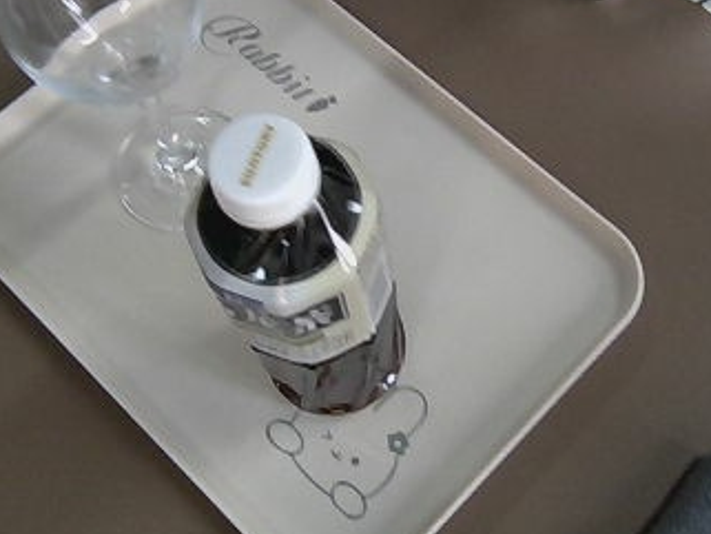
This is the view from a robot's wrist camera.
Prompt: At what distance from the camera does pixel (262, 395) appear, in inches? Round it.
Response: 19

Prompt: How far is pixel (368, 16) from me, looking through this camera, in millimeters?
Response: 555

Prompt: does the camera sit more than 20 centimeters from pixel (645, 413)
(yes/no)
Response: yes

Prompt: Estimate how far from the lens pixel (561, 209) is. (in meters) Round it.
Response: 0.50

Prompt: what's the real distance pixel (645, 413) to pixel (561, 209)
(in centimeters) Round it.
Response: 11

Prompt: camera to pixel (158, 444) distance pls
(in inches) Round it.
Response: 19

